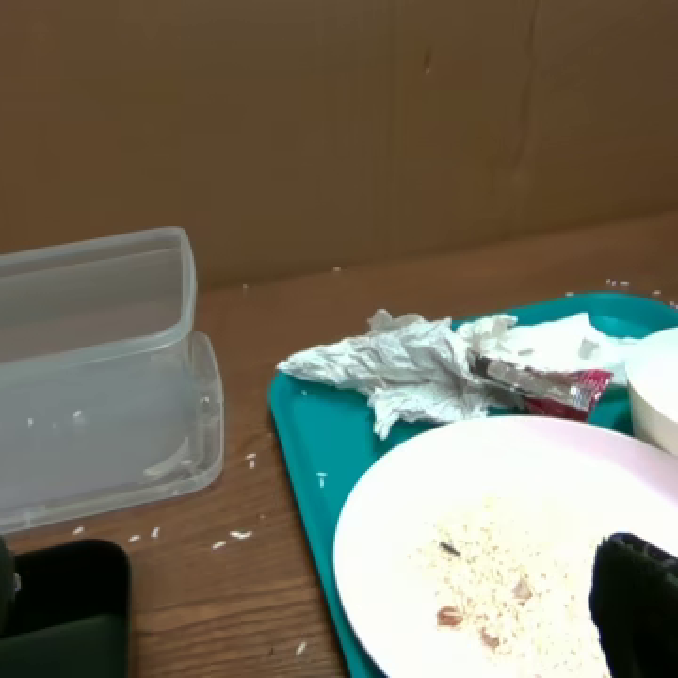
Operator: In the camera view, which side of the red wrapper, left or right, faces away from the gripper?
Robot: right
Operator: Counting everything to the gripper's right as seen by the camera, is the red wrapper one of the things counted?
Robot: yes
